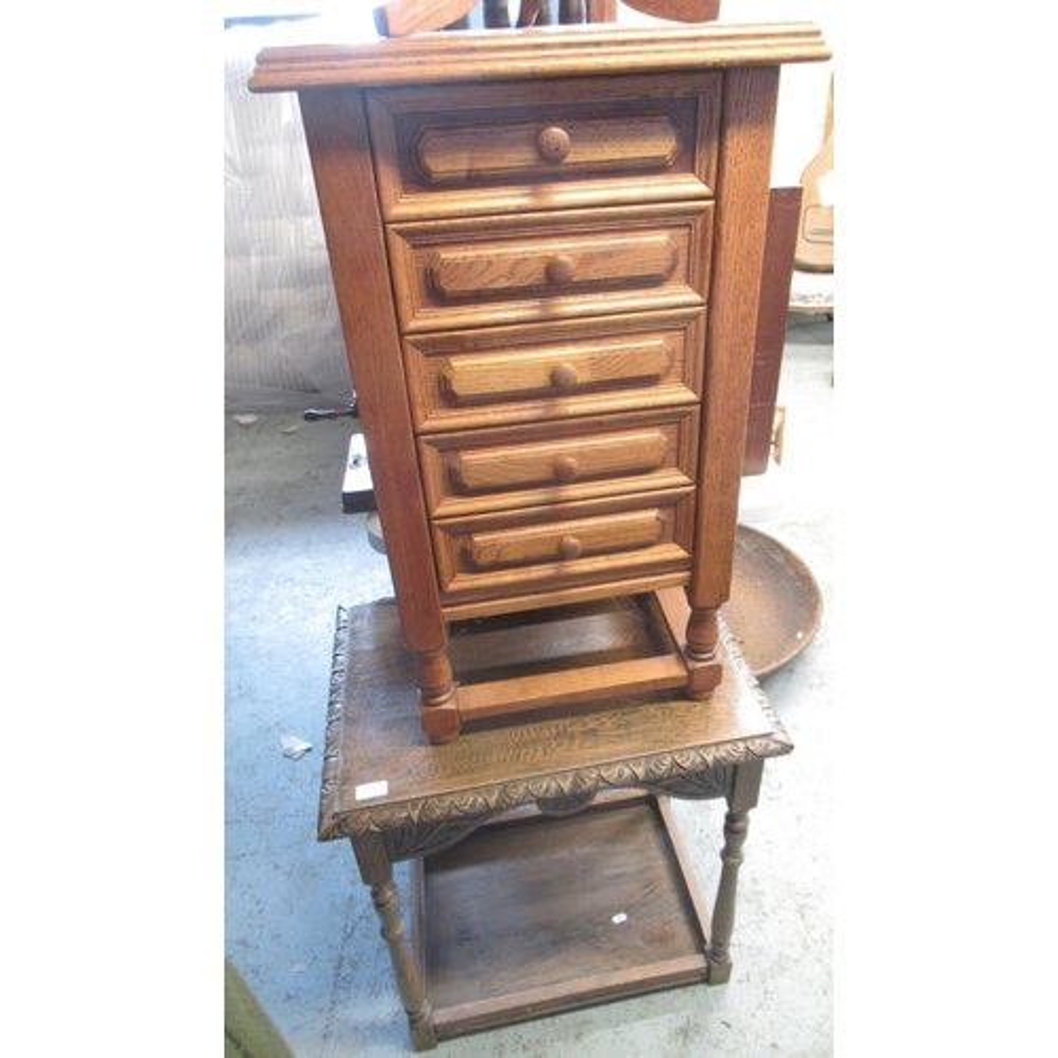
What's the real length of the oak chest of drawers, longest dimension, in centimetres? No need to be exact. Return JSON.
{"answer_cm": 56}
